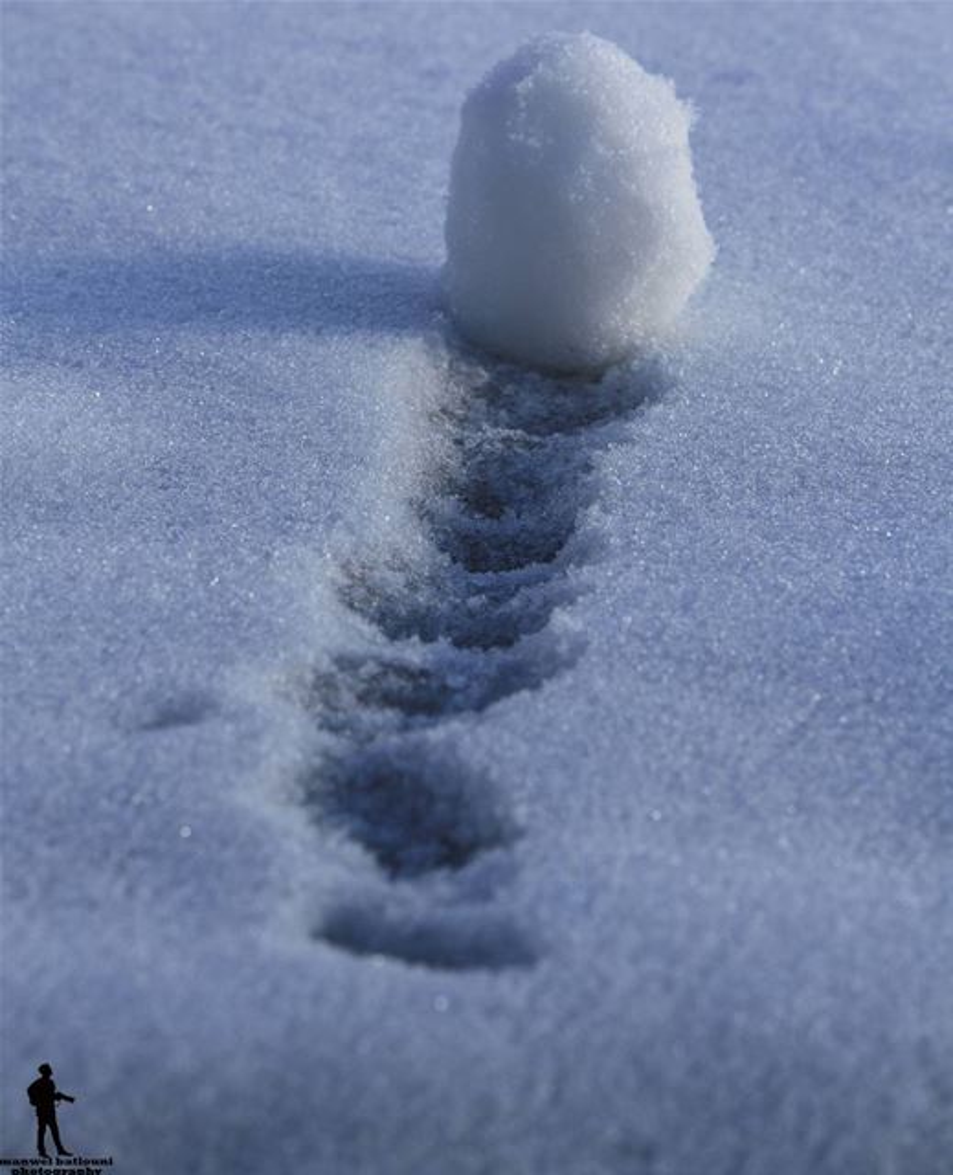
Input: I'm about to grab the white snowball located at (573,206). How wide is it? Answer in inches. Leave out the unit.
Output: 2.9
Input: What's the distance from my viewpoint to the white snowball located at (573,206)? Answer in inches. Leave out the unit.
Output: 28.2
